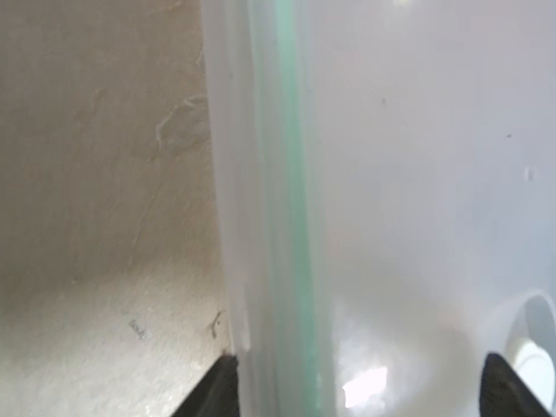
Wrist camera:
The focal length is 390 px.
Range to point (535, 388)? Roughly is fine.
In camera coordinates, point (535, 388) has a depth of 13 cm.
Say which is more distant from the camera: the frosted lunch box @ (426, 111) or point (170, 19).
From the camera's viewpoint, the farther of the frosted lunch box @ (426, 111) and point (170, 19) is point (170, 19).
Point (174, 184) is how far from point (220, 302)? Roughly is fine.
Going straight from point (220, 302) to point (174, 184) covers 4 cm.
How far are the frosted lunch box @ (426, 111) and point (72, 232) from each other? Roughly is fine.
Point (72, 232) lies at a distance from the frosted lunch box @ (426, 111) of about 10 cm.
